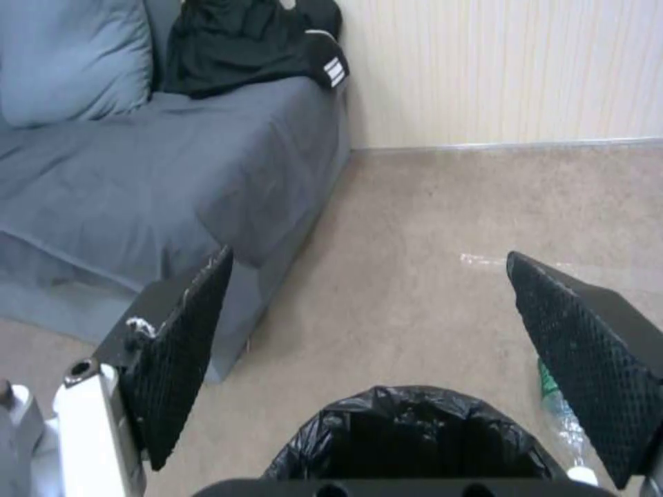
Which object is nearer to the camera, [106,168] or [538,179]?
[106,168]

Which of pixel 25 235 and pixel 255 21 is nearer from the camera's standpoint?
pixel 25 235

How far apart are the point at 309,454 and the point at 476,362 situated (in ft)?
1.32

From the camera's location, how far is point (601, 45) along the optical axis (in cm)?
79.9

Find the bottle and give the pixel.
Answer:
[556,404]

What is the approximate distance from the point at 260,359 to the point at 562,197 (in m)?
0.74

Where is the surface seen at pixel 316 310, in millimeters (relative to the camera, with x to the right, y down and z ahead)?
(-29, 93, 729)

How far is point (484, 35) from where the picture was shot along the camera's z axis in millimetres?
876

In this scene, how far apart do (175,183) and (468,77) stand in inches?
31.20

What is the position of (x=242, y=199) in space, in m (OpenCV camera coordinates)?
(-0.152, -0.070, 0.585)

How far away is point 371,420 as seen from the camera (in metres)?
0.27

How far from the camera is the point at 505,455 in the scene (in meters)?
0.24

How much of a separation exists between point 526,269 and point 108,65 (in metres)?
1.18

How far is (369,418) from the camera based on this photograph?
10.60 inches

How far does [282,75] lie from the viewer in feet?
2.73

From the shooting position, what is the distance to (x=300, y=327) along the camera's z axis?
70.7cm

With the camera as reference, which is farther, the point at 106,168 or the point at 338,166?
the point at 338,166

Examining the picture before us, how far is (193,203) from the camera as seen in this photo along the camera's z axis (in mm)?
517
